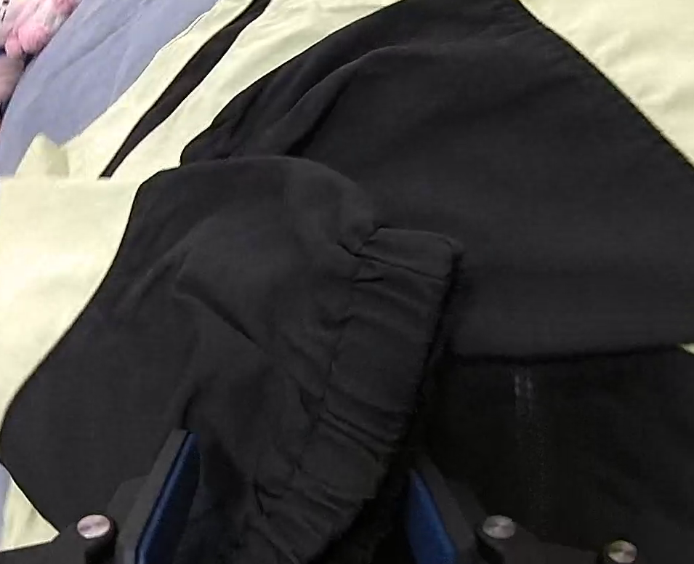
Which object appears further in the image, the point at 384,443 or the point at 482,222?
the point at 482,222

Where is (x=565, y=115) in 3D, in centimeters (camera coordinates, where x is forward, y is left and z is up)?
(13.9, -8.0, 6.1)

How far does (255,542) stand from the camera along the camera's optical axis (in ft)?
0.327

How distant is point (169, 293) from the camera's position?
0.512ft

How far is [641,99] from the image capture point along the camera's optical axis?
0.131 m

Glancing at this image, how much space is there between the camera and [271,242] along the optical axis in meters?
0.142

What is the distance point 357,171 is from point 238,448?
0.105 m

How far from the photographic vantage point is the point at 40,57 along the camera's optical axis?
0.556 meters

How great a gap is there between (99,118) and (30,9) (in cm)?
54.0

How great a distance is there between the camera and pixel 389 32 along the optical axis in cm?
17.9

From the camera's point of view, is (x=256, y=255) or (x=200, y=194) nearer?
(x=256, y=255)

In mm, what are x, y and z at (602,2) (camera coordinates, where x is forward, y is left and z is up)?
(151, -123, 131)

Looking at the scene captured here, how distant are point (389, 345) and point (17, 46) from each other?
0.852m

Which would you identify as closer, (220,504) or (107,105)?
(220,504)

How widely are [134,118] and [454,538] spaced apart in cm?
31.4

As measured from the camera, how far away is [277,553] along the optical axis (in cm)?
9.6

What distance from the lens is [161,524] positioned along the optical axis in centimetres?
7.5

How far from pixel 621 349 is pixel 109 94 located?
42.4cm

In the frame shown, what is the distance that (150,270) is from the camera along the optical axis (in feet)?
0.552

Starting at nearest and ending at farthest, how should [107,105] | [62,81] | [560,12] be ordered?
[560,12] → [107,105] → [62,81]

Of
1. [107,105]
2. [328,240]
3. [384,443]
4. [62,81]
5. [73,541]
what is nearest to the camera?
[73,541]

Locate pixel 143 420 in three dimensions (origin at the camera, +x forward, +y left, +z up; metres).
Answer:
(0.143, 0.073, -0.049)

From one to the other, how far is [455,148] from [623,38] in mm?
100
